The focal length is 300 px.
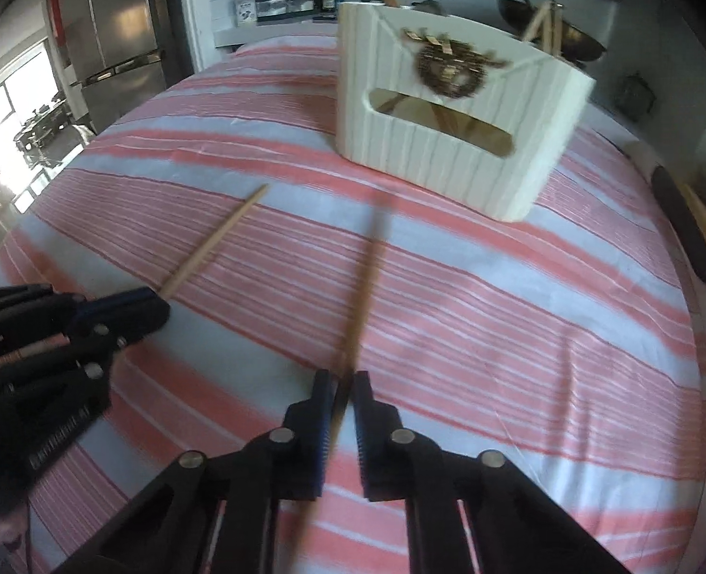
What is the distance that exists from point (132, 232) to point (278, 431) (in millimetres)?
188

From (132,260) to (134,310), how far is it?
0.066 meters

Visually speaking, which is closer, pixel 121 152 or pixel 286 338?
pixel 286 338

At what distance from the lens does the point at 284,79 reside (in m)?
0.325

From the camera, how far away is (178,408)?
0.368ft

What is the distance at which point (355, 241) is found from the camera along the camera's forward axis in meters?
0.169

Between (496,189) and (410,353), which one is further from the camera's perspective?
(496,189)

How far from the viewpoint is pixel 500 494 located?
5.1 cm

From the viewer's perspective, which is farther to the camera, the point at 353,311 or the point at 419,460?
the point at 353,311

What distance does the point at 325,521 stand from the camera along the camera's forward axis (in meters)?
0.092

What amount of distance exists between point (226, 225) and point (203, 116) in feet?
0.665

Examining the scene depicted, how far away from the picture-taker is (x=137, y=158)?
224 mm

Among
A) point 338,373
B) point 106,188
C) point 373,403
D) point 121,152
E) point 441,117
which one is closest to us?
point 373,403

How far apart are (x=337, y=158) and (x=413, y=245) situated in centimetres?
10.0

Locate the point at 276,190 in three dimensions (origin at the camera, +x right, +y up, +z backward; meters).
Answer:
(-0.052, 0.068, -0.192)

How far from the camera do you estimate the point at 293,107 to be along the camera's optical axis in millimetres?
268

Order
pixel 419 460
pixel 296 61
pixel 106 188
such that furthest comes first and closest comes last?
pixel 296 61, pixel 106 188, pixel 419 460

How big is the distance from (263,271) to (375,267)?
0.061 meters

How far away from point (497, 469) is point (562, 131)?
0.172m

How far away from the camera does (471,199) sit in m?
0.186

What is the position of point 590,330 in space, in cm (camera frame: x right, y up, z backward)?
(15.8, -2.6, -14.6)

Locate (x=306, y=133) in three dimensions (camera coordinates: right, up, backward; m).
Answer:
(-0.040, 0.138, -0.235)

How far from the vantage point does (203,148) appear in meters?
0.225
